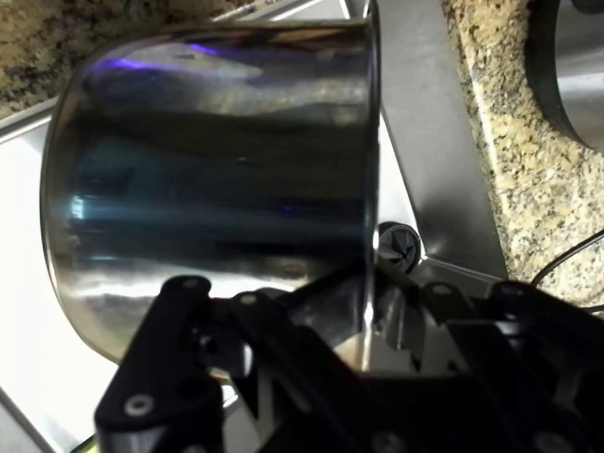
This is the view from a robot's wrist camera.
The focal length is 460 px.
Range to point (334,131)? About 14.3 centimeters.
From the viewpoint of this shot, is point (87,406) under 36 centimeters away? No.
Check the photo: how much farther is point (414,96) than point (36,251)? About 10.6 centimeters.
